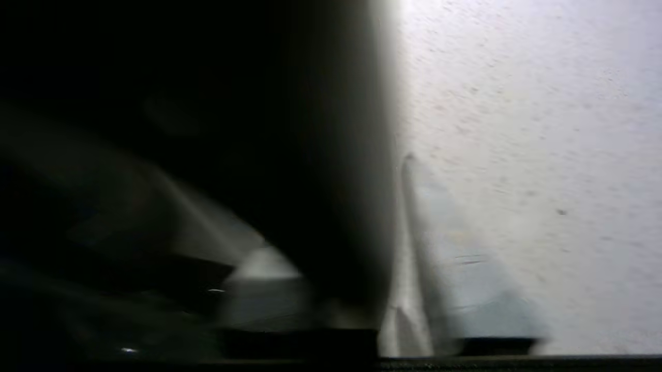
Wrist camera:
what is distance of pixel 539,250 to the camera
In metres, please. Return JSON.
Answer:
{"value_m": 0.186}
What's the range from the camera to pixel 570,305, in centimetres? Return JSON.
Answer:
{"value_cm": 17.2}
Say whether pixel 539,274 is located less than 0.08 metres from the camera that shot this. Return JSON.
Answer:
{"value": false}
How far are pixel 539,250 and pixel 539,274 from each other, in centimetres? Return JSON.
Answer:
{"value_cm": 1.3}
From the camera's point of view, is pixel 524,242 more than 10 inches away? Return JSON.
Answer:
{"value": false}
